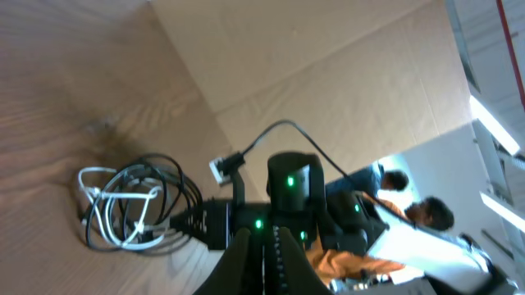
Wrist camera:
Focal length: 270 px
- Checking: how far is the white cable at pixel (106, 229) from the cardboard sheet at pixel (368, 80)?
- The real-world distance between the white cable at pixel (106, 229) and the cardboard sheet at pixel (368, 80) is approximately 80.3 centimetres.
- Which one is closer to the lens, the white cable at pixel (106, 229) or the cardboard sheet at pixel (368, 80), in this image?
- The white cable at pixel (106, 229) and the cardboard sheet at pixel (368, 80) differ in depth, and the closer of them is the white cable.
